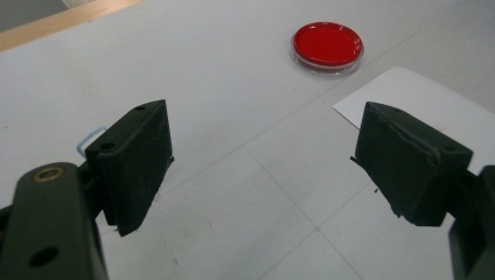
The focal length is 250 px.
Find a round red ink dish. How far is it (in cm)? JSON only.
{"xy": [327, 43], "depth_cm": 28.1}
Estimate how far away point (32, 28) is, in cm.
36.7
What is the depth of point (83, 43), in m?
0.314
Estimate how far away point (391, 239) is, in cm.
17.8
